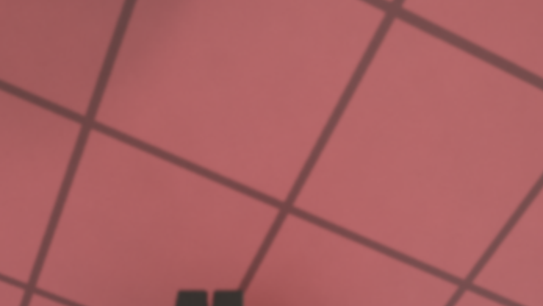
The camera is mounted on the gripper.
From the lens, the spot at <246, 128> is about 14.0 cm away.
The depth of the spot at <185, 213> is 14.7 cm.
The spot at <102, 24> sits 13.2 cm from the camera.
The range from the camera to the spot at <526, 106> is 13.8 cm.
The depth at the spot at <172, 156> is 14.2 cm.
In this image, the depth of the spot at <520, 25> is roughly 13.2 cm.
The distance from the spot at <93, 169> to the spot at <246, 128> is 3.5 cm.
The distance between the lens and the spot at <93, 169> is 14.3 cm.
